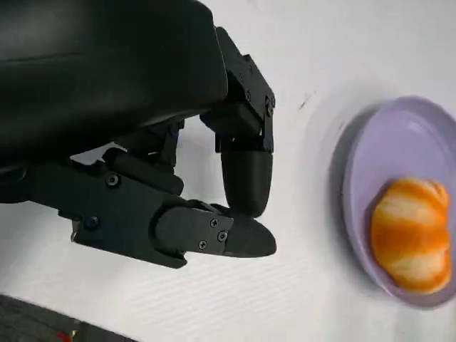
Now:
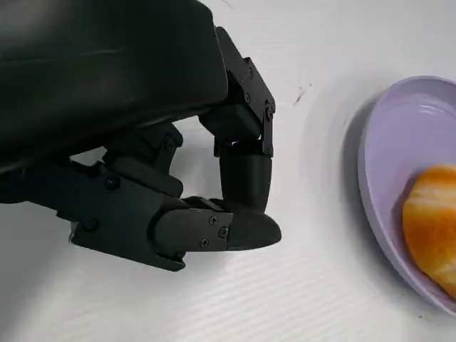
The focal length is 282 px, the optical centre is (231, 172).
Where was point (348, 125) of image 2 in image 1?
[342, 134]
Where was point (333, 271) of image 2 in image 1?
[309, 262]
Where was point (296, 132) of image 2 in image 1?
[296, 137]
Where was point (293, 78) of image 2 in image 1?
[300, 84]
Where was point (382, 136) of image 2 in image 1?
[369, 148]
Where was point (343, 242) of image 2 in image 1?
[320, 239]
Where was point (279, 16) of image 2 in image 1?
[297, 17]
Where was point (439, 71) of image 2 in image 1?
[430, 90]
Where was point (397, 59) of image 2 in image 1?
[397, 74]
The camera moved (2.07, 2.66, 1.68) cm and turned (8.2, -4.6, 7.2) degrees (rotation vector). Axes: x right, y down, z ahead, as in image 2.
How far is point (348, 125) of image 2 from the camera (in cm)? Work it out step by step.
Same point in image 1: (342, 134)
Lens distortion: small
Corrected for the turn = (342, 134) rotated by (-8.2, 4.6, -7.2) degrees = (364, 159)
Parallax in y = 159 - 125 = 34 px
Pixels from centre = 159 - 172 = -13 px
Depth = (focal length · move down - pixels from centre · move ahead) / parallax = (282 · 2.66 - (-13) · 1.68) / 34 = (750.12 - (-21.84)) / 34 = 771.96 / 34 = 22.7 cm
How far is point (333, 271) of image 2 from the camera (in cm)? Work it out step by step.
Same point in image 1: (309, 262)
Lens distortion: small
Corrected for the turn = (309, 262) rotated by (-8.2, 4.6, -7.2) degrees = (354, 299)
Parallax in y = 299 - 271 = 28 px
Pixels from centre = 299 - 172 = 127 px
Depth = (focal length · move down - pixels from centre · move ahead) / parallax = (282 · 2.66 - 127 · 1.68) / 28 = (750.12 - 213.36) / 28 = 536.76 / 28 = 19.2 cm
